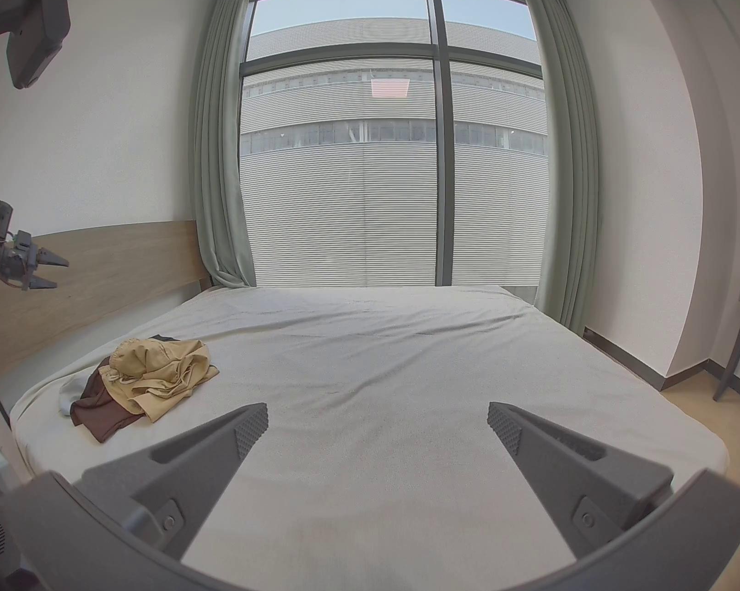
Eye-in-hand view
**What distance is pixel column 438, row 105 from the camera at in metres? No need to be exact.**
Roughly 1.2m

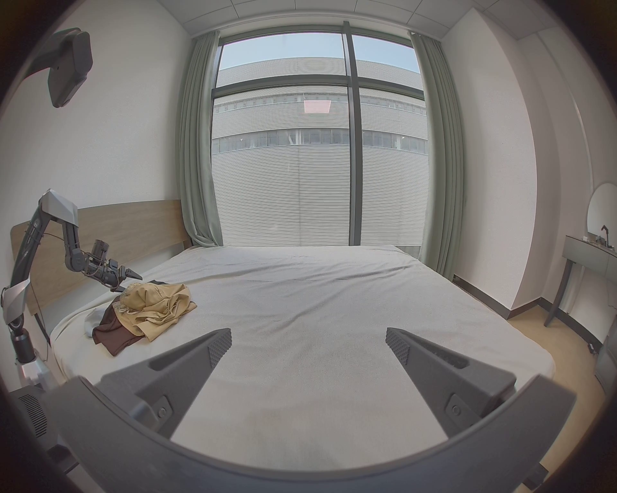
**What distance is pixel column 171, row 222 from the camera at in metres? No need to be exact.**
Roughly 1.2m

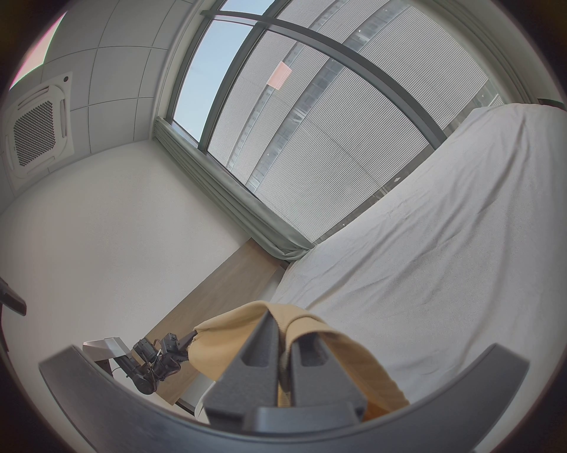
**What distance is pixel column 207, row 150 from the camera at in metres? No need to be exact.**
Roughly 1.5m

